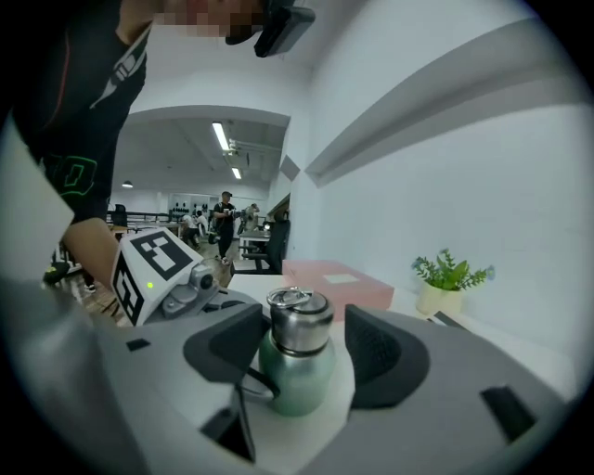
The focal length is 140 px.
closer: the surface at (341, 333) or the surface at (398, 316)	the surface at (398, 316)
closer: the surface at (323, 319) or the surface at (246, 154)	the surface at (323, 319)
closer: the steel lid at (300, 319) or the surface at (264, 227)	the steel lid at (300, 319)
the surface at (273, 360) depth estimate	88 mm
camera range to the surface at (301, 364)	81 mm
